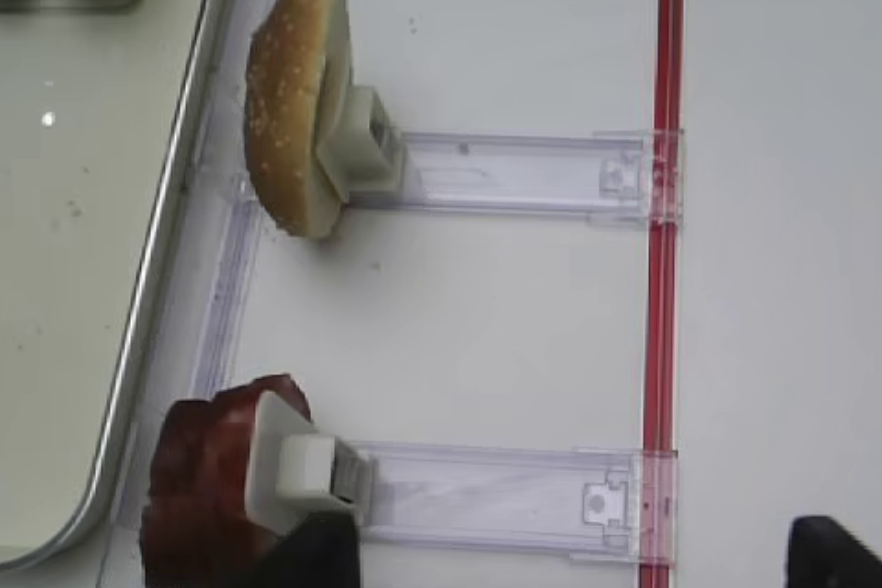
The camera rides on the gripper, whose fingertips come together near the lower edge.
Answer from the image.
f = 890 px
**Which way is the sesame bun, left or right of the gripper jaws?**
Left, as far as I can tell.

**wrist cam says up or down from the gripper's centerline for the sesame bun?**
Direction: up.

